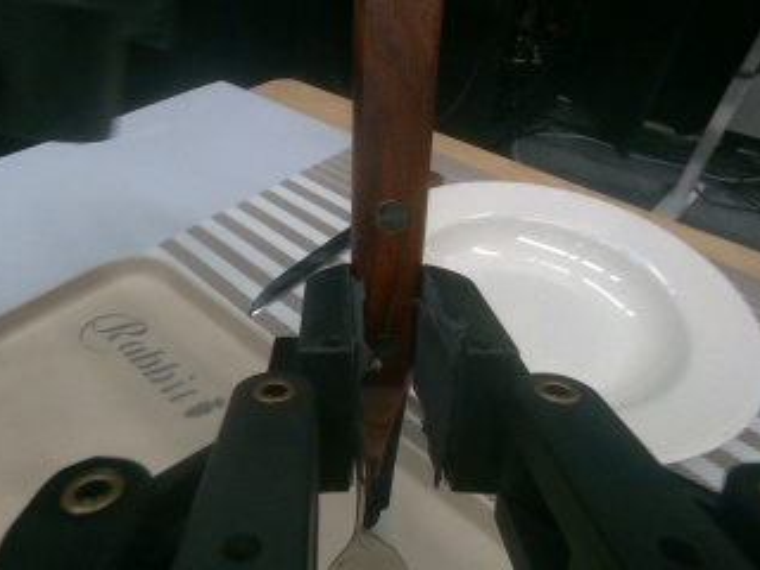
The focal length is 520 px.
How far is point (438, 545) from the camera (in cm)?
20.9
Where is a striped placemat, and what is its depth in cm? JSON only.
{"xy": [245, 243], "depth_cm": 36.0}
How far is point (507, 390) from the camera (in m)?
0.072
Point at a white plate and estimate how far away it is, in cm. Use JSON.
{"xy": [625, 317], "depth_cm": 29.5}
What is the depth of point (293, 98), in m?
0.590
